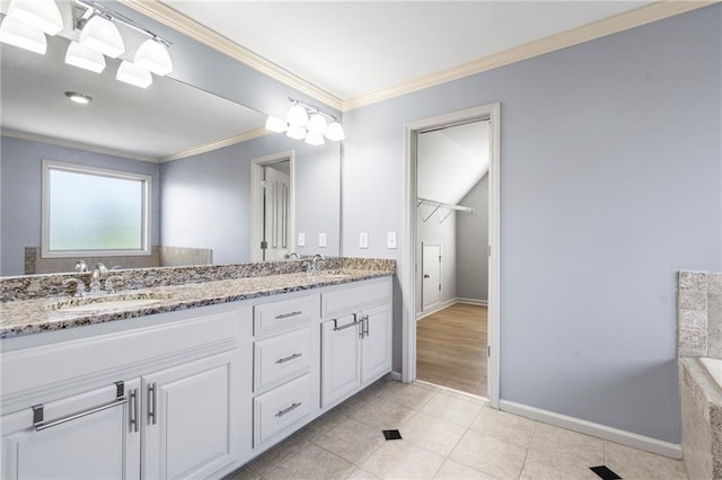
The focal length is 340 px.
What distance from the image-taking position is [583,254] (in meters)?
1.92

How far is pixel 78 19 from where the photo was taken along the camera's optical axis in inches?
58.6

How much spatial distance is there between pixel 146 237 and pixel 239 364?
86 cm

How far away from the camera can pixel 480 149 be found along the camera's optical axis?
4.45m

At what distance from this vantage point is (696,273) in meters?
1.64

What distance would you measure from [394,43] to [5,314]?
2192 millimetres

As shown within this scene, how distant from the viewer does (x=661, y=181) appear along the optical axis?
5.64ft

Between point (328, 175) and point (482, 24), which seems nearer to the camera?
point (482, 24)

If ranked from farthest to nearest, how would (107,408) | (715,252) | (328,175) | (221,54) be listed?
(328,175) > (221,54) > (715,252) > (107,408)

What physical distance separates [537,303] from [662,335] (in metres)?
0.58

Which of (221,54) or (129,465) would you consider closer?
(129,465)

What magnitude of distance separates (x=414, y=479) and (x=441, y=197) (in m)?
4.04

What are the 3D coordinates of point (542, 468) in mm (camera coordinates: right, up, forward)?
(876, -1105, 1625)

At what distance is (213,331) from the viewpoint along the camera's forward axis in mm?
1381

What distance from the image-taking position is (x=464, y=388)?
249 centimetres

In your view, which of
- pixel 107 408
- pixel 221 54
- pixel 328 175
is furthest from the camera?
pixel 328 175

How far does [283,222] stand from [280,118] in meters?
0.75

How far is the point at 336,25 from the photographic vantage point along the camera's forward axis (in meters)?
1.88

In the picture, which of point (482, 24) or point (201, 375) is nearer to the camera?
point (201, 375)

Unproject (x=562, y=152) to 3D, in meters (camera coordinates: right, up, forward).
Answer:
(1.18, 0.51, 1.97)

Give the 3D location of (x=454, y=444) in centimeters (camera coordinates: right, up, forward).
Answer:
(50, -110, 181)

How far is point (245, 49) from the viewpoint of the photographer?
6.95ft

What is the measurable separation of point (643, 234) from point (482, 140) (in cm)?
265
